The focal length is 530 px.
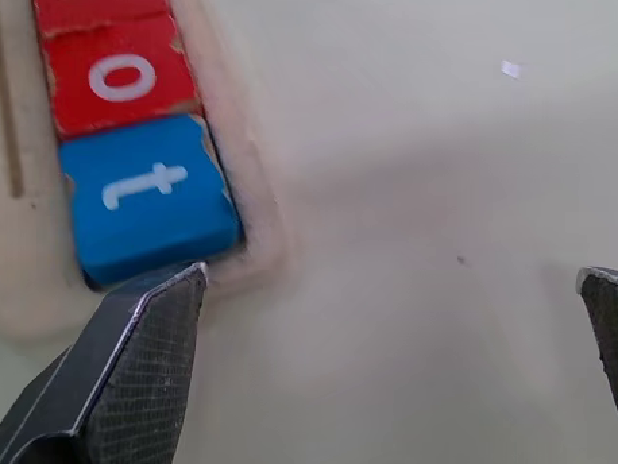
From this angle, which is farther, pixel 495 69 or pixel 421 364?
pixel 495 69

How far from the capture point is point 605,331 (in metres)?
0.088

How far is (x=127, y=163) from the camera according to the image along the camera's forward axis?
0.107 metres

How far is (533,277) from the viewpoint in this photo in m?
0.111

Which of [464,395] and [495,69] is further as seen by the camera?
[495,69]

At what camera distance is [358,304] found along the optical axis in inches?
4.15

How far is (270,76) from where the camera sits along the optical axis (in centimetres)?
12.8

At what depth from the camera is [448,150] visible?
125 millimetres

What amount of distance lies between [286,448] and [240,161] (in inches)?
2.33

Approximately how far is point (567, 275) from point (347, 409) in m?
0.054

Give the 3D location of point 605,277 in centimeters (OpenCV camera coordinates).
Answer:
(5.0, 0.8, 9.0)

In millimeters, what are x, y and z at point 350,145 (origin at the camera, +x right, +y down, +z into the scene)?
(9, -20, 122)

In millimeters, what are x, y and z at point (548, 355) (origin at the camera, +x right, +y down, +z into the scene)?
(46, 24, 102)

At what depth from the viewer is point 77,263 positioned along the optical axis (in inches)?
3.95

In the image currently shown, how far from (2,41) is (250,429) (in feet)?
0.347

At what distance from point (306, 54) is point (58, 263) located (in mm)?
76

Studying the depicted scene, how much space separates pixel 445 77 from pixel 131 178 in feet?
0.265

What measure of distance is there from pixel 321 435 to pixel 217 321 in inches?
1.11

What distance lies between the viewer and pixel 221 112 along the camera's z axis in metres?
0.121

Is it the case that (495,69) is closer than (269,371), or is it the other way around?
(269,371)

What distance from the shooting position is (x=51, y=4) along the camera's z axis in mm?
125
